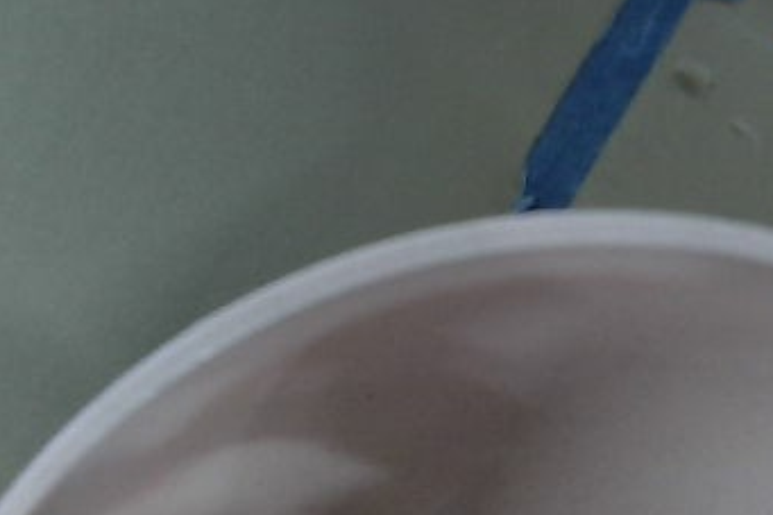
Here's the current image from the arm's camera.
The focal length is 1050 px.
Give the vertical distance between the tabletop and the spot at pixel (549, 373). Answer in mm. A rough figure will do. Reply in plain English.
Its height is 21 millimeters.
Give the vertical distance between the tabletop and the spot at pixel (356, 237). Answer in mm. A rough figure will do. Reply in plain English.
It's 0 millimeters up.
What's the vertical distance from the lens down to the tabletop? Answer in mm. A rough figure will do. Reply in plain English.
The camera is at 168 millimeters.
